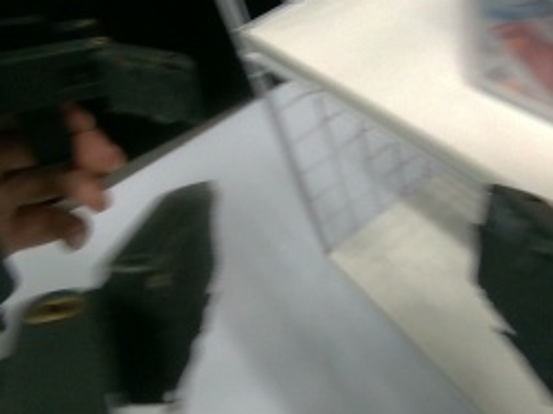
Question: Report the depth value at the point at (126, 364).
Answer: 7.8 centimetres.

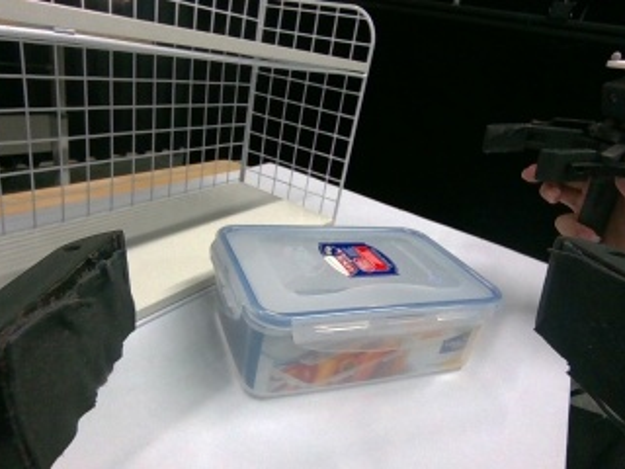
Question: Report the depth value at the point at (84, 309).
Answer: 6.7 centimetres.

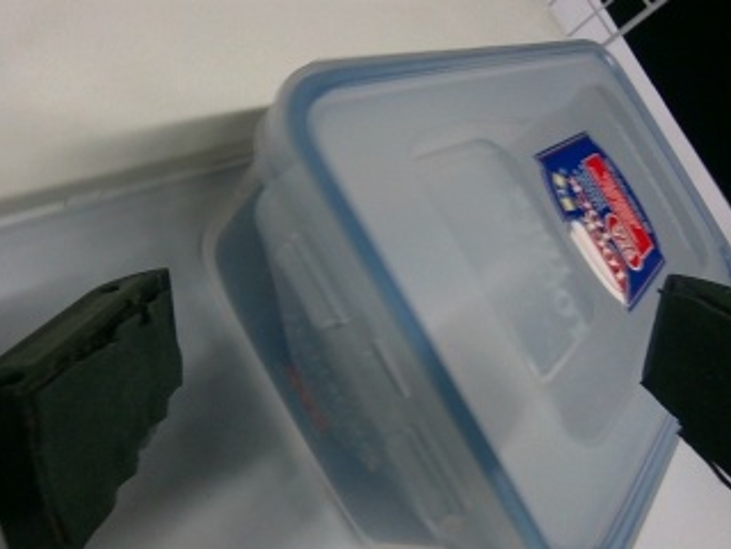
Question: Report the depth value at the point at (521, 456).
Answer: 9.8 centimetres.

